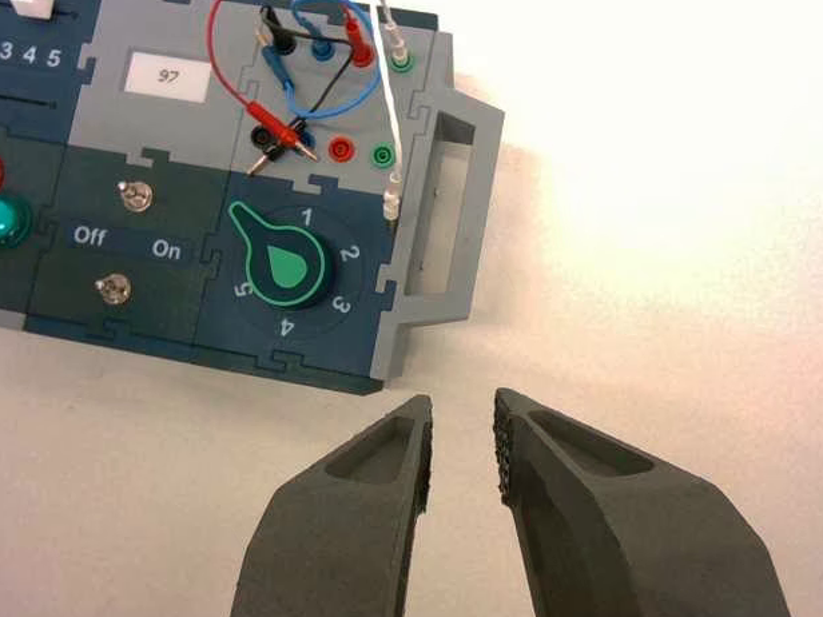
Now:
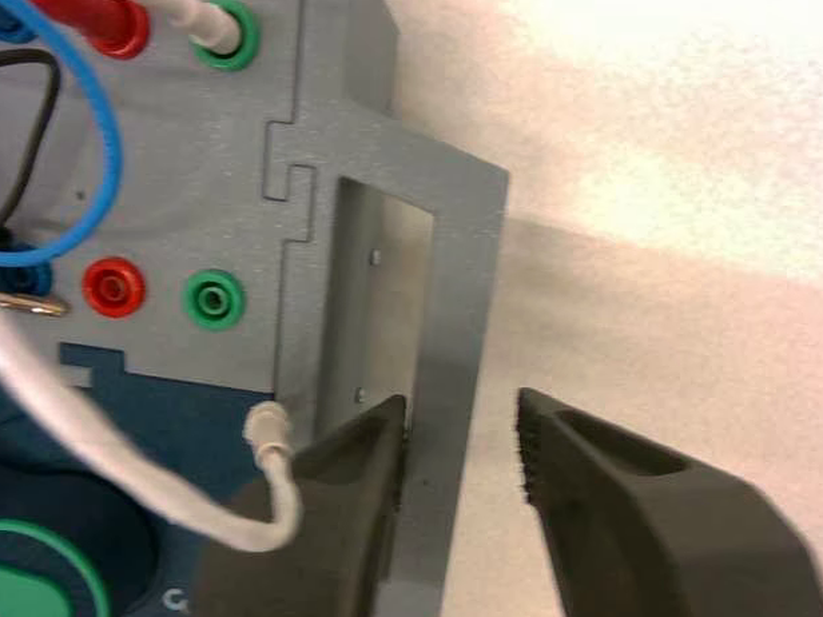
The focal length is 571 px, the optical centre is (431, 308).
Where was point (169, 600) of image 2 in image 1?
[335, 303]
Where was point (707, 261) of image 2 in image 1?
[608, 210]
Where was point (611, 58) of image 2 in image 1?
[554, 113]
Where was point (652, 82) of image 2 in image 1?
[575, 124]
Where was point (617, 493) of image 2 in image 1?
on the gripper
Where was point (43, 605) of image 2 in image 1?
[296, 266]
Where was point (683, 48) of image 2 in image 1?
[588, 111]
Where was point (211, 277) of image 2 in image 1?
[383, 146]
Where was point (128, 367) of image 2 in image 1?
[338, 185]
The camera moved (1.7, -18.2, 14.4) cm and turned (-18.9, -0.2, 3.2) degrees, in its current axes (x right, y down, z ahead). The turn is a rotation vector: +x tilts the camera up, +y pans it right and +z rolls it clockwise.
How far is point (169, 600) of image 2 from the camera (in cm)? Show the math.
Same point in image 1: (335, 303)
Lens distortion: small
Corrected for the turn = (335, 303) rotated by (18.9, 0.2, -3.2) degrees = (326, 113)
Shift in y = 113 - 600 = -487 px
Pixels from centre = 113 - 308 = -195 px
Depth = (focal length × move down - pixels from centre × move ahead) / shift = (571 × (-18.2) - (-195) × 14.4) / (-487) = (-10392.2 - (-2808)) / (-487) = -7584.2 / (-487) = 15.6 cm
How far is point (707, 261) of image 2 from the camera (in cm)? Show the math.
Same point in image 1: (608, 210)
Lens distortion: small
Corrected for the turn = (608, 210) rotated by (18.9, 0.2, -3.2) degrees = (621, -16)
Shift in y = -16 - 261 = -277 px
Pixels from centre = -16 - 308 = -324 px
Depth = (focal length × move down - pixels from centre × move ahead) / shift = (571 × (-18.2) - (-324) × 14.4) / (-277) = (-10392.2 - (-4665.6)) / (-277) = -5726.6 / (-277) = 20.7 cm
